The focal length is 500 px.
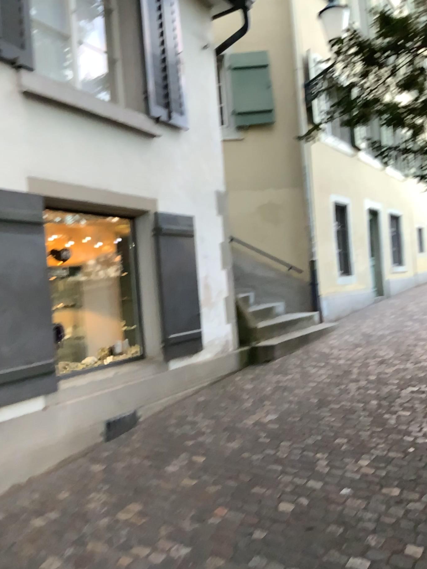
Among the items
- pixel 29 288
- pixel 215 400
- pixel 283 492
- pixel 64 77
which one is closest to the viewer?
pixel 283 492

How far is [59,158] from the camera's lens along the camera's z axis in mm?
3862

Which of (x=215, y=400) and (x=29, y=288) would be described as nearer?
(x=29, y=288)

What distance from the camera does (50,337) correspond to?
11.9ft

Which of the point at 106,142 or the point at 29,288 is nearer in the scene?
the point at 29,288

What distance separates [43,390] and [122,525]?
1.18m

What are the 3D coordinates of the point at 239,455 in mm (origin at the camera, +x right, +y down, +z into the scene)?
(182, 1221, 3562)

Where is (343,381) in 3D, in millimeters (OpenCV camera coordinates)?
(1293, 963, 4967)

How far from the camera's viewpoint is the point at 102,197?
4260 millimetres

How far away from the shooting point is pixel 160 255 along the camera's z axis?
487 cm

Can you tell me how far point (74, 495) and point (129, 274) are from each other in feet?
7.21

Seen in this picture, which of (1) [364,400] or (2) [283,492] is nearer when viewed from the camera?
(2) [283,492]

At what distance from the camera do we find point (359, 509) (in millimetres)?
2743

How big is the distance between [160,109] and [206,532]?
3811 millimetres

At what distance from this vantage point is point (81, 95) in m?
4.02

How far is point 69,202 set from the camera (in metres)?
4.05

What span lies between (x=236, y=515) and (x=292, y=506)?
321mm

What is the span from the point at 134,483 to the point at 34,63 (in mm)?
3380

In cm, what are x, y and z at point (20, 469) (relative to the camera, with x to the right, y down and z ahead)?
(-131, 125, 338)

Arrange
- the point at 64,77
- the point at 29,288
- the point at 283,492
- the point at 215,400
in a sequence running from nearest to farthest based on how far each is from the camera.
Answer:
the point at 283,492
the point at 29,288
the point at 64,77
the point at 215,400

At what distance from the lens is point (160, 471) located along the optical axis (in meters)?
3.38

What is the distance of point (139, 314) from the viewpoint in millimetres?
4779

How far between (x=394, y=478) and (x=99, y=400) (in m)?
2.26
